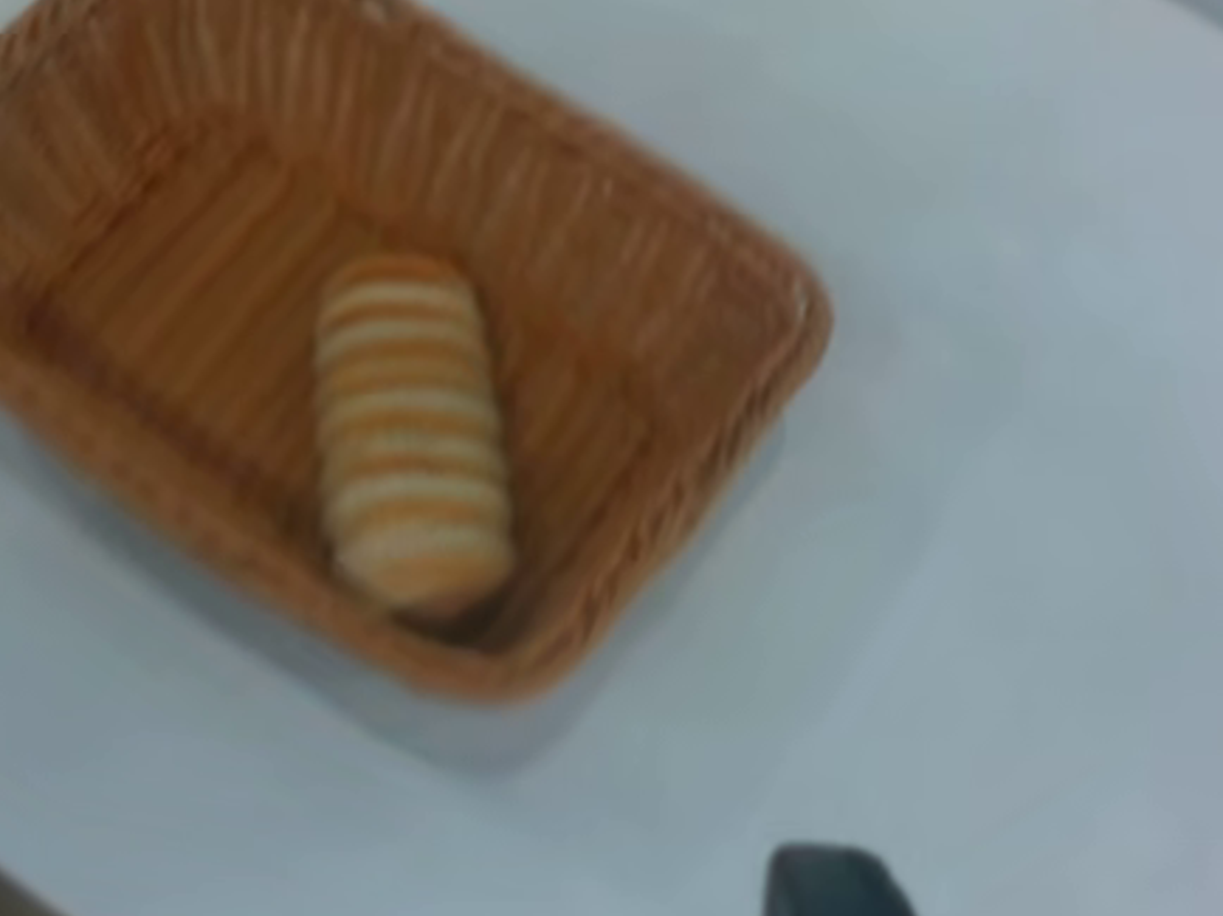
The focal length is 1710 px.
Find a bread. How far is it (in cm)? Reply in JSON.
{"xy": [410, 429], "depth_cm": 57.0}
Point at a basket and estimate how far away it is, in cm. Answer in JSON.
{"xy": [508, 666], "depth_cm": 50.6}
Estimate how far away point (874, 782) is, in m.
0.59
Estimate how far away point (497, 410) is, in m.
0.59
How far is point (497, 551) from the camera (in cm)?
55.5
